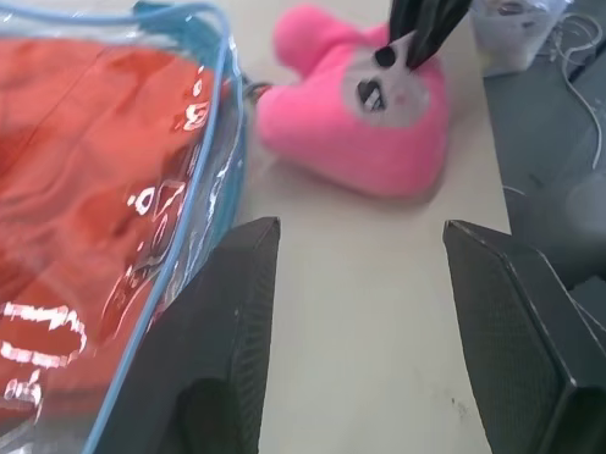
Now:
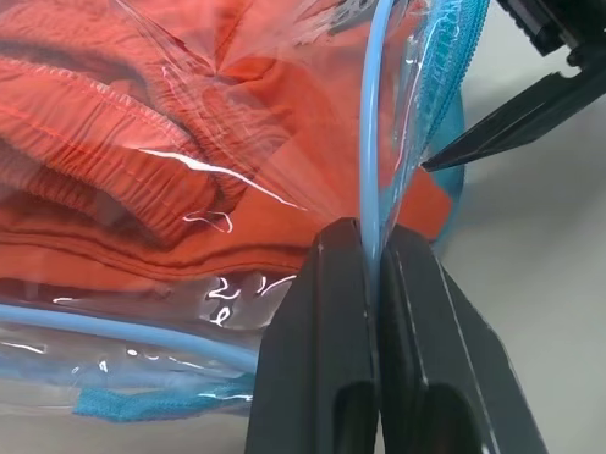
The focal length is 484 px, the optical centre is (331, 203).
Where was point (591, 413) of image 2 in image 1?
[423, 239]
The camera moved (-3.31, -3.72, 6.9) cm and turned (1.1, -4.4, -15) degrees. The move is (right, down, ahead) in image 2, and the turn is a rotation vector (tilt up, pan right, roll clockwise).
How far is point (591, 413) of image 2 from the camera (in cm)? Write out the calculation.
In image 1: (423, 239)
Lens distortion: small
Corrected for the turn = (423, 239) rotated by (-1.1, 4.4, 15) degrees = (448, 277)
Disparity in x = 448 − 591 = -143 px
Pixels from centre = 448 − 331 = 117 px
Depth = (focal length × move right − pixels from centre × move ahead) ÷ disparity = (484 × (-3.31) − 117 × 6.9) ÷ (-143) = (-1602.04 − 807.3) ÷ (-143) = -2409.34 ÷ (-143) = 16.8 cm
